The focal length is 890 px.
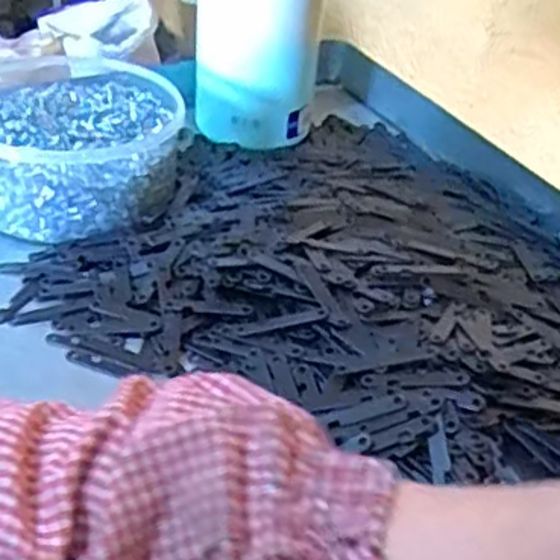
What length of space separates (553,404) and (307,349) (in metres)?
0.13

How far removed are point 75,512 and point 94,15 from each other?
2250 millimetres

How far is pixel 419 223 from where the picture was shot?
0.57 metres

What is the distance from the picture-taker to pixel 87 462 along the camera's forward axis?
288mm

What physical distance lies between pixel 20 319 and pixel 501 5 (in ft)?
4.61

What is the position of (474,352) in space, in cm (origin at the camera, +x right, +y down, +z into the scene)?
(9.7, 3.7, 44.6)

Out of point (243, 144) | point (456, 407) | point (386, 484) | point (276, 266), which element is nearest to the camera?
point (386, 484)

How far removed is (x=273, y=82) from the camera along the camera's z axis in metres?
0.66

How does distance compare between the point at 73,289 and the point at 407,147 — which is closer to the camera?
the point at 73,289

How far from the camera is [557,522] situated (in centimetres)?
26.4

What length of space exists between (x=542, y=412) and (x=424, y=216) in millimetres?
183

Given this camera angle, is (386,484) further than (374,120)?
No

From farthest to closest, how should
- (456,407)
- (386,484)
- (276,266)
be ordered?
1. (276,266)
2. (456,407)
3. (386,484)

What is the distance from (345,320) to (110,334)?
0.13 metres

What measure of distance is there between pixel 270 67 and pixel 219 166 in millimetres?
82

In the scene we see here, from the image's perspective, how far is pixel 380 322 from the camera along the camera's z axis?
47.2 cm

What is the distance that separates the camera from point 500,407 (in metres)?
0.43

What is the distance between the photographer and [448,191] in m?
0.63

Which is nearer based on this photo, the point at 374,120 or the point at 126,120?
the point at 126,120

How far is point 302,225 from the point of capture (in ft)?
1.81

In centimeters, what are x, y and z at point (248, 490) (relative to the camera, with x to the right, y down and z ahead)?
(-1.0, 6.6, 27.9)

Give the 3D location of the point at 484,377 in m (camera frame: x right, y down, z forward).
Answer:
(0.101, 0.048, 0.440)

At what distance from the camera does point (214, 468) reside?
0.913 ft
